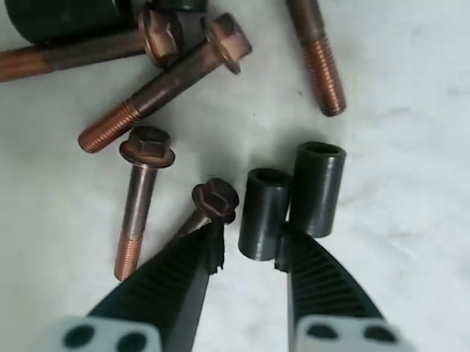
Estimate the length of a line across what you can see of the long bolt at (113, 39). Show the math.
Real size ≈ 5.4 cm
Opposite edges: (28, 47), (181, 33)
Size in pixels = √((181 − 28)² + (47 − 33)²) = 154 px
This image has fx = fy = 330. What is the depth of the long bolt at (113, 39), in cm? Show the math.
Distance = focal length × real size ÷ size in pixels = 330 × 5.4 ÷ 154 = 11.6 cm
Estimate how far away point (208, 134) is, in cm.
13.1
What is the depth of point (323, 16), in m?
0.11
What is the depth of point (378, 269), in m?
0.16
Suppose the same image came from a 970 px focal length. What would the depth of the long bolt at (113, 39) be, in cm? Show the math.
Distance = focal length × real size ÷ size in pixels = 970 × 5.4 ÷ 154 = 34.0 cm
